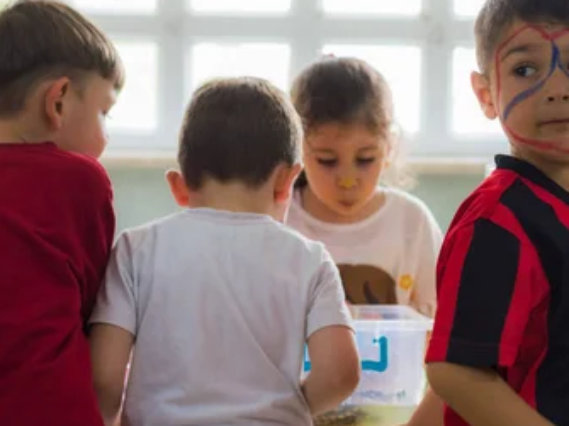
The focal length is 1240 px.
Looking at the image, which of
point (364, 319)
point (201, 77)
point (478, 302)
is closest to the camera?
point (478, 302)

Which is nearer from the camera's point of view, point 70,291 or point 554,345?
point 554,345

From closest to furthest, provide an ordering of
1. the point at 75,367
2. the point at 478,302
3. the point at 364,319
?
the point at 478,302 < the point at 75,367 < the point at 364,319

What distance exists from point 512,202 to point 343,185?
3.97 ft

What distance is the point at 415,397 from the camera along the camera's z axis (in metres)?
1.95

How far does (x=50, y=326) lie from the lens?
167 centimetres

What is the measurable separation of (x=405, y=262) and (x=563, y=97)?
1.28 m

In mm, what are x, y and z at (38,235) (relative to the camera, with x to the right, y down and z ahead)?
(-334, 30, 1715)

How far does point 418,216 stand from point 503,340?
58.8 inches

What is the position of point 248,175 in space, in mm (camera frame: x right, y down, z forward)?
(-51, -54, 1811)

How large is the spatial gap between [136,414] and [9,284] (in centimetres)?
25

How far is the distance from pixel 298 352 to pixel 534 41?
0.53 metres

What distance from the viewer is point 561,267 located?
1.45 metres

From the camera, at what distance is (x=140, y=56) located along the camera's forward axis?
406 centimetres

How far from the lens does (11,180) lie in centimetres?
175

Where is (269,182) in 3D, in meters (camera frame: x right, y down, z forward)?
(-0.02, -0.04, 1.83)

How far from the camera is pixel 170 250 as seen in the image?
5.70 ft

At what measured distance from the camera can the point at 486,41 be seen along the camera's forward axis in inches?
65.0

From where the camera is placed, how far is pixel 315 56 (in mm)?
4004

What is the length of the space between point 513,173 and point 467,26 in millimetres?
2511

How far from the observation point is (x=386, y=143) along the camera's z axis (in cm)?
270

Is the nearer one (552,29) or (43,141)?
(552,29)

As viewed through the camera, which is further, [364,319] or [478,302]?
[364,319]
